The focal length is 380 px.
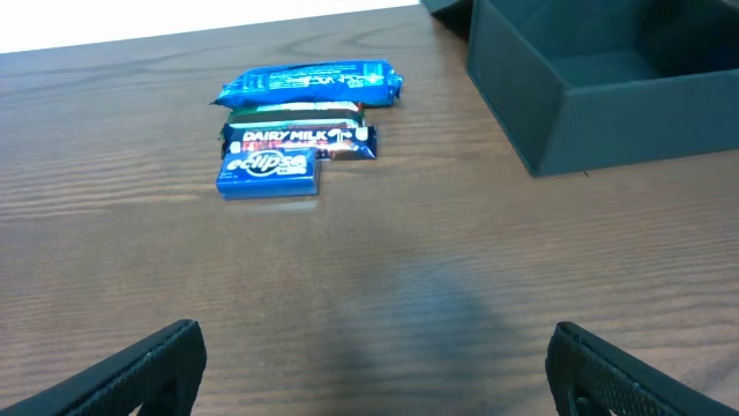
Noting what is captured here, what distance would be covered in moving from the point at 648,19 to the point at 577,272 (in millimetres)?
328

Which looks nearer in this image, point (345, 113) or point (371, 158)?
point (371, 158)

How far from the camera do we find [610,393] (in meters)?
0.070

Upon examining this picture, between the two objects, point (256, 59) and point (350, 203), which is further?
point (256, 59)

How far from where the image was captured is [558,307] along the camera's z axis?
23.1cm

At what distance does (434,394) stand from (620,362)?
0.152 metres

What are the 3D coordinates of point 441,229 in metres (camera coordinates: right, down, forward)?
(0.051, 0.016, 0.277)

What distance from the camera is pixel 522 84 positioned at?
0.989 ft

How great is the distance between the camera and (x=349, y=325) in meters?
0.232

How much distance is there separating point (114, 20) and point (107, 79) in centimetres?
13.9

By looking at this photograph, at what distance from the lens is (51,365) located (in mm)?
224

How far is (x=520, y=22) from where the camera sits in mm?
382

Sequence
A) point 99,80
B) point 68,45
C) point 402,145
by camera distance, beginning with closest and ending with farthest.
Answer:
point 402,145 < point 99,80 < point 68,45

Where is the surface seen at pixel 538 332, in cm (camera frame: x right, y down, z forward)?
(9.9, 7.4, 22.2)

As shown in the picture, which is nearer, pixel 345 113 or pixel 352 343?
pixel 352 343

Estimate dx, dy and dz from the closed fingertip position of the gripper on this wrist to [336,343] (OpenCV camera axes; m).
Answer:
(-0.020, 0.048, 0.129)

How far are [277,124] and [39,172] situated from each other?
22.8 cm

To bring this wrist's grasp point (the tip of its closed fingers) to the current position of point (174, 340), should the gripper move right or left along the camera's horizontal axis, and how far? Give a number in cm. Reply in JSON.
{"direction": "left", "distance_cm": 4.3}

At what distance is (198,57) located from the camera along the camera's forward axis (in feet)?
1.599

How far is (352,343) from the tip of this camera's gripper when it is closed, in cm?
13.8

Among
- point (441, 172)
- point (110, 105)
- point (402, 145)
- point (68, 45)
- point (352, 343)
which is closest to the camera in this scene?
point (352, 343)

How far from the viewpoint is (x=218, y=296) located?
0.250 m

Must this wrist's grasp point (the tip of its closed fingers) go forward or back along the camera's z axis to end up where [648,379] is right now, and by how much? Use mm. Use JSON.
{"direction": "back", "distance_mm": 32}

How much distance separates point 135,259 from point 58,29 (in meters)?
0.479

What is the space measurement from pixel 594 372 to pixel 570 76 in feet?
1.308

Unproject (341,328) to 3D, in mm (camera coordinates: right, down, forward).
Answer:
(-19, 74, 230)

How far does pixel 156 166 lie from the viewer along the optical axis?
342 millimetres
